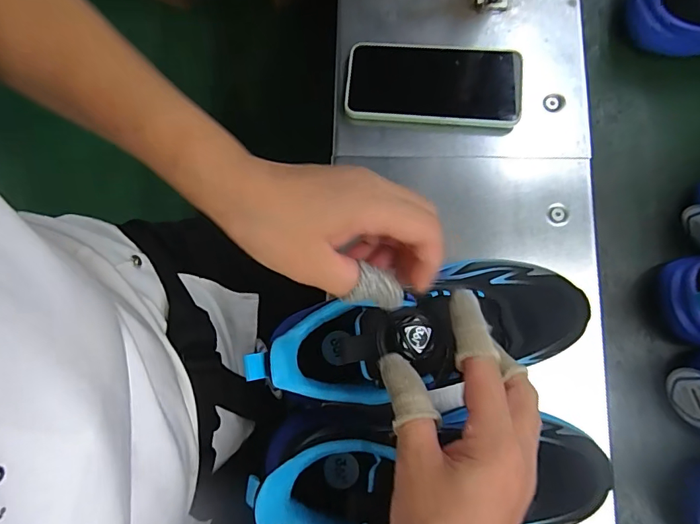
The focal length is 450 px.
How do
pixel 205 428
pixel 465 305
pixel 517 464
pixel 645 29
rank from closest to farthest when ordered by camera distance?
pixel 517 464
pixel 465 305
pixel 205 428
pixel 645 29

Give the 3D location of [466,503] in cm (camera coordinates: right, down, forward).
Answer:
(5.1, 10.6, 19.9)

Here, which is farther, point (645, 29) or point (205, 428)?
point (645, 29)

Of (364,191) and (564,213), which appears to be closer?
(364,191)

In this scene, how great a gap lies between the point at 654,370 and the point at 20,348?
1.524ft

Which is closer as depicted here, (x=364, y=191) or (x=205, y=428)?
(x=364, y=191)

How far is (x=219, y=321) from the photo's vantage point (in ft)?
1.308

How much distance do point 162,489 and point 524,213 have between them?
35.3 cm

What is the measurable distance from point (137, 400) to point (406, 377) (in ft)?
0.490

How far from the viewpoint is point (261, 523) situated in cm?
26.2

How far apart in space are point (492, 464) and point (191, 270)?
11.53 inches

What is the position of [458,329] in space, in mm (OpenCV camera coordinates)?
(62, 38, 258)

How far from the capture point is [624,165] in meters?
0.439

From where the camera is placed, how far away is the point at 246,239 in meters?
0.228

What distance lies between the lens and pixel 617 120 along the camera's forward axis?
0.446 metres

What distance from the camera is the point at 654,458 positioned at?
38.6 cm

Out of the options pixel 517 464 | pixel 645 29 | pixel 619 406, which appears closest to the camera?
pixel 517 464

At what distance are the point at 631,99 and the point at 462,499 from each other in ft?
1.433

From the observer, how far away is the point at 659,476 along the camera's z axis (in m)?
0.383

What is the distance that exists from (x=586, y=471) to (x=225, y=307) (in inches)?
12.24

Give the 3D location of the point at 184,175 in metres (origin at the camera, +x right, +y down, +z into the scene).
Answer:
(-0.084, -0.044, 0.225)

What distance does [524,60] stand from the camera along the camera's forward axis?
1.409ft

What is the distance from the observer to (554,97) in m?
0.427
